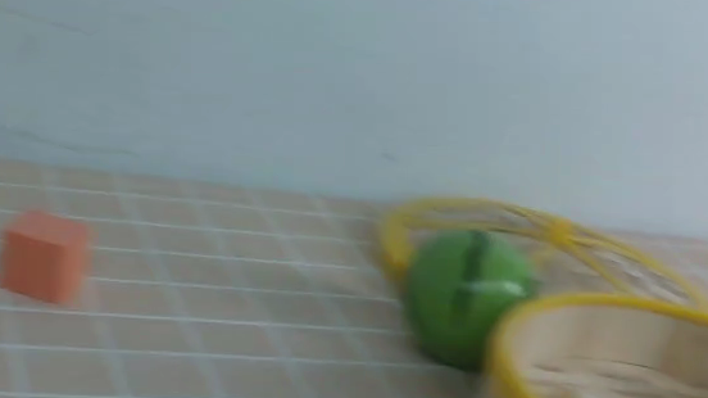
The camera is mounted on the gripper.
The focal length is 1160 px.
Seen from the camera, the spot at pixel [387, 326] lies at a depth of 0.70 m.
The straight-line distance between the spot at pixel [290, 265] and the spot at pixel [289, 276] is 0.02 m.
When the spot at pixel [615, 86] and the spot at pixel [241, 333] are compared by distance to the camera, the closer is the spot at pixel [241, 333].
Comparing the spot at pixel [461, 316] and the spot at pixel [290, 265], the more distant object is the spot at pixel [290, 265].
